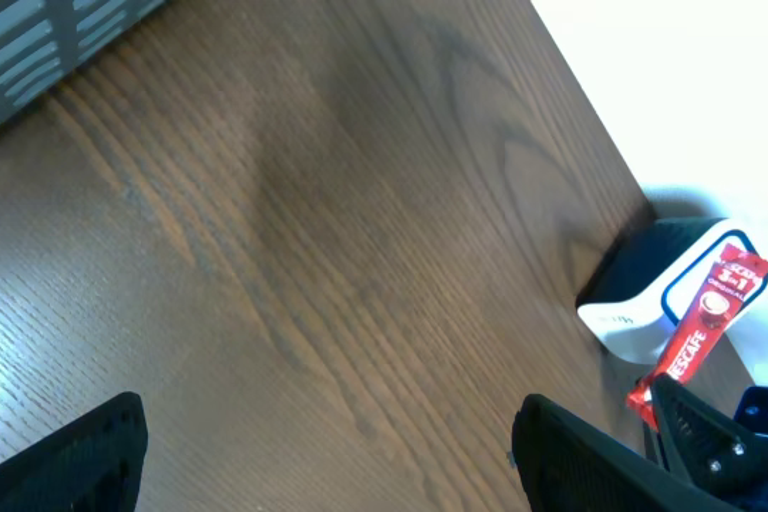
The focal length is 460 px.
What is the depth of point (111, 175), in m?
0.273
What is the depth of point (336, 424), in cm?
33.2
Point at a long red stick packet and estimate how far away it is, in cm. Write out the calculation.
Location: (738, 272)
Edges: (679, 324), (713, 346)
Size in the image = √((713 - 679)² + (346 - 324)²) = 40 px
True size ≈ 3.0 cm
Distance = focal length × true size / size in the image = 460 × 3.0 / 40 = 34.5 cm
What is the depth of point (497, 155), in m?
0.378
